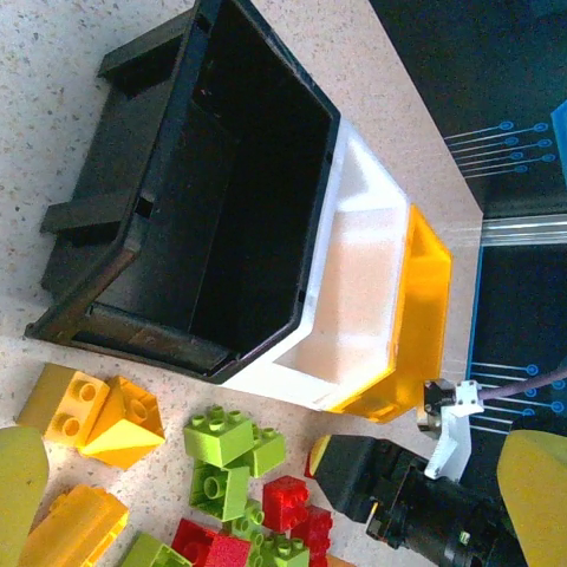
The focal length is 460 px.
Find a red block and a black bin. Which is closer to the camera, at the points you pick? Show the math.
Red block: pixel (284, 495), depth: about 34.6 cm
Black bin: pixel (187, 227), depth: about 29.2 cm
Comparison: 29.2 < 34.6
Closer to the camera: black bin
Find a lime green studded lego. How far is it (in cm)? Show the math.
Location: (219, 436)
Edge pixels: (184, 436), (253, 436)
Size in pixels = 253 - 184 = 69 px
Actual size: about 4.3 cm
Distance = focal length * actual size / size in pixels = 460 * 4.3 / 69 = 28.7 cm
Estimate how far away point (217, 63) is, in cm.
25.9
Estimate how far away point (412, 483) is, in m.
0.329
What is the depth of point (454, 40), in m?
0.521
